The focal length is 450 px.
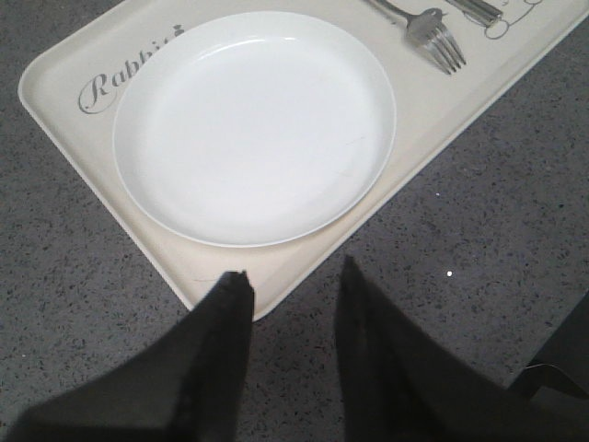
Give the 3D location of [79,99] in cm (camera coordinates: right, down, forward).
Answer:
(-16.0, -7.5, 33.8)

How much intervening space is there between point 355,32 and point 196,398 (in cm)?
32.4

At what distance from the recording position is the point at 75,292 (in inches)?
10.75

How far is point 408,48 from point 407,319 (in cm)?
28.3

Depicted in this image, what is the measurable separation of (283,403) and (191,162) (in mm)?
160

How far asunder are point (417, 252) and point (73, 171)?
0.23 meters

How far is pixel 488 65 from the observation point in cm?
32.0

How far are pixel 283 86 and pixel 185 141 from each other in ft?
0.26

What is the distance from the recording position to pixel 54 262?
0.28 meters

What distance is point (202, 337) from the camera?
0.08 metres

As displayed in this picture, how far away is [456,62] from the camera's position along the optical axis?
318mm

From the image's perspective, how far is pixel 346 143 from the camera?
0.30 metres

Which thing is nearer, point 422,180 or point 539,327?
point 539,327

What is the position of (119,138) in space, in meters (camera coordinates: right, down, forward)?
(-0.115, -0.041, 0.297)

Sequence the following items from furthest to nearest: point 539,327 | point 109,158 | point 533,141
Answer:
point 109,158
point 533,141
point 539,327

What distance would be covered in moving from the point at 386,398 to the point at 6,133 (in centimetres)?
35.0

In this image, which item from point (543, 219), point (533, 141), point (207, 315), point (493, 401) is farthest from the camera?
point (533, 141)

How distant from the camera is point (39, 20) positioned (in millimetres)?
385

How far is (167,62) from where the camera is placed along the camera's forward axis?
12.85 inches

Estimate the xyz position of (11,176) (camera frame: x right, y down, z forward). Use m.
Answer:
(-0.197, -0.017, 0.315)

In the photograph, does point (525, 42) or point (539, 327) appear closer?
point (539, 327)

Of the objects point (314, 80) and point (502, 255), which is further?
point (314, 80)

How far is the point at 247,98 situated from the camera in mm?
322
